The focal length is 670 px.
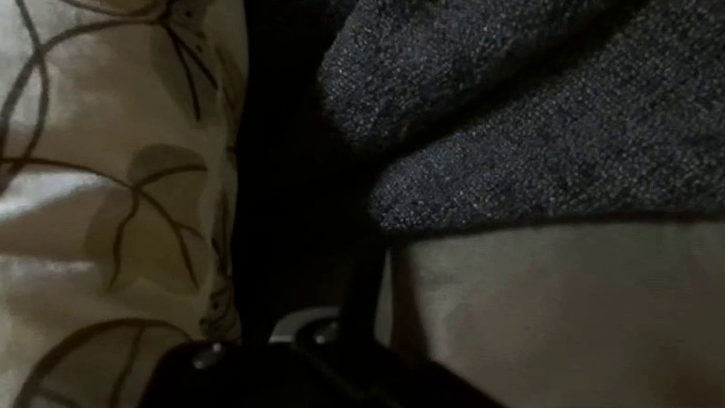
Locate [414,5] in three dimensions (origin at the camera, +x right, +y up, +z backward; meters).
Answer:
(0.023, 0.085, -0.284)

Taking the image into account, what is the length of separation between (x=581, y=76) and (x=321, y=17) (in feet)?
0.407

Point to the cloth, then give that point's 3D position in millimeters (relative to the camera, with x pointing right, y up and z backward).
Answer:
(663,59), at (119, 57, -252)

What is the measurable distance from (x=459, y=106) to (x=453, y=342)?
4.09 inches

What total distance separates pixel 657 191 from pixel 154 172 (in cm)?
17.8

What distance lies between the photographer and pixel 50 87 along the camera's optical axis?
0.721 ft

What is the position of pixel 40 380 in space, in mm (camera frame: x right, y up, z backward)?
(-77, -43, -176)

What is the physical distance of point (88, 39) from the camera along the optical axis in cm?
23.3

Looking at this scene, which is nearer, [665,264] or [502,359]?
[665,264]

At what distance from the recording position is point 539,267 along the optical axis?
27.2cm

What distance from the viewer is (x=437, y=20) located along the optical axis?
0.922 ft

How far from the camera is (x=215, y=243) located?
25.5 cm

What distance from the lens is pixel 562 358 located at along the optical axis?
0.861 feet

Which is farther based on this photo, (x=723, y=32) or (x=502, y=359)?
(x=502, y=359)

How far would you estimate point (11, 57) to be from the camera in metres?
0.218

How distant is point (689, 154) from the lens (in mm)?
232

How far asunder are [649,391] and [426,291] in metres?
0.105

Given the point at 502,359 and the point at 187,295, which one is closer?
the point at 187,295
